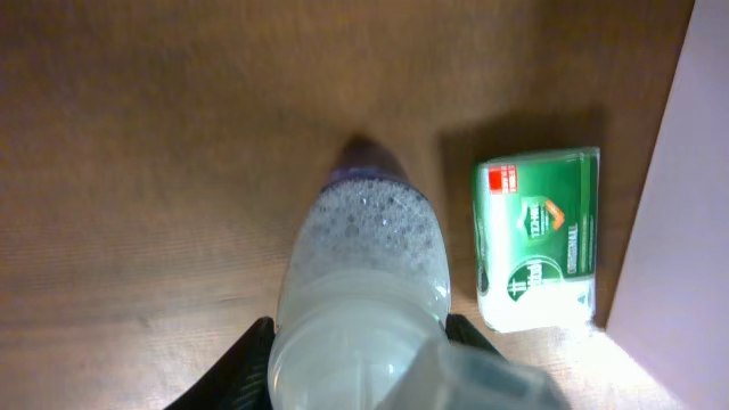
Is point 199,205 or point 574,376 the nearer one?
Point 199,205
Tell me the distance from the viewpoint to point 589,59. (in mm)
Around 182 mm
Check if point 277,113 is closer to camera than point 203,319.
Yep
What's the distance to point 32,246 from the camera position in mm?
Around 202 mm
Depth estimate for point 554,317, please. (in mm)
Around 187 mm
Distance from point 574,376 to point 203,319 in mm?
Around 229 mm
